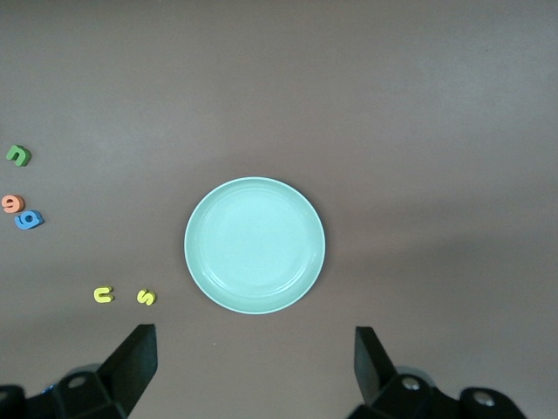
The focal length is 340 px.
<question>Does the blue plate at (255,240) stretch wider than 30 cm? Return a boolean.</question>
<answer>false</answer>
